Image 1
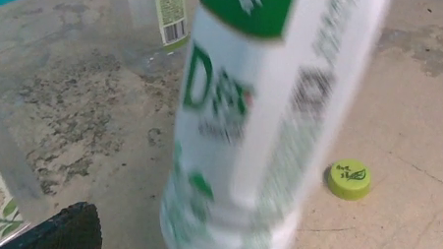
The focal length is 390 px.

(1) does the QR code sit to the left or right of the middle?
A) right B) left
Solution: A
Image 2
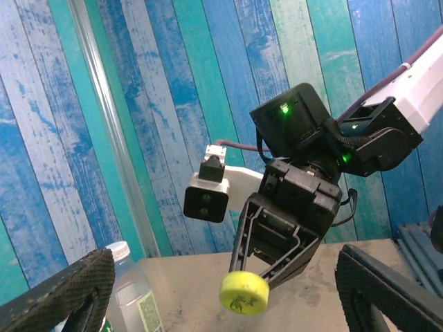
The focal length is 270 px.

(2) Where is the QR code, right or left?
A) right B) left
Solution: B
